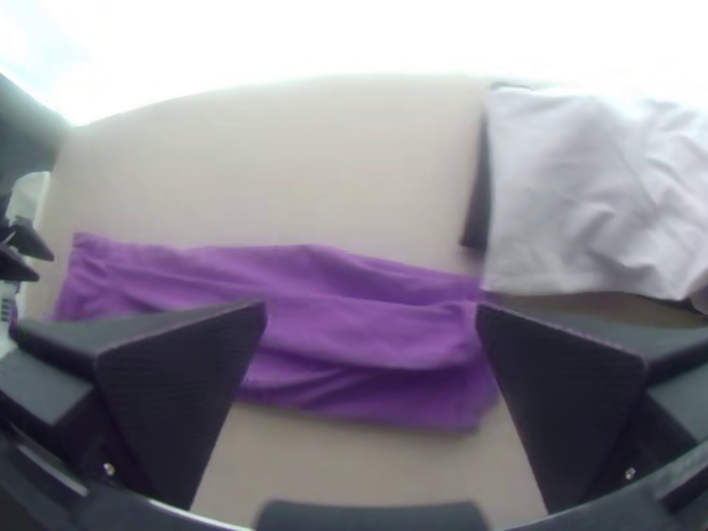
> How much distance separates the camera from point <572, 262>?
Point <572, 262> sits 21.3cm from the camera.
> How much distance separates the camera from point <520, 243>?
Point <520, 243> sits 21.8cm from the camera.
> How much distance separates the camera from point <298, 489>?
Point <298, 489> sits 28.0cm from the camera.
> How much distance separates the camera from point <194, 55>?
Point <194, 55> sits 45.1cm from the camera.
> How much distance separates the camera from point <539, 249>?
Point <539, 249> sits 21.6cm from the camera.
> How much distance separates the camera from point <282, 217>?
Point <282, 217> sits 33.1cm from the camera.
